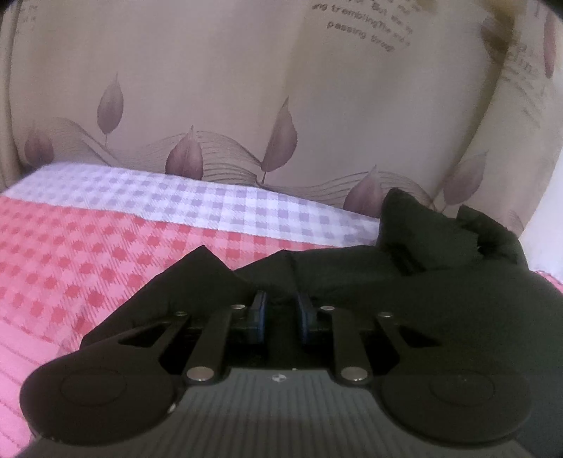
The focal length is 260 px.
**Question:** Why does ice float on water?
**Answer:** Ice floats because it is less dense than liquid water.

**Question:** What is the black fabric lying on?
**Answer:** It is lying on a pink and lilac patterned cloth.

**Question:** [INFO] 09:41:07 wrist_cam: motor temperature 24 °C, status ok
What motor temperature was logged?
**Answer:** 24 °C

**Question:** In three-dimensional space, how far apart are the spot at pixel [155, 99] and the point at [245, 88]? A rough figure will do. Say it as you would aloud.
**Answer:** One hundred eighteen millimetres.

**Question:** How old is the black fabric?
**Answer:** I can't tell its age from a photo.

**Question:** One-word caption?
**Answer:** Fabric

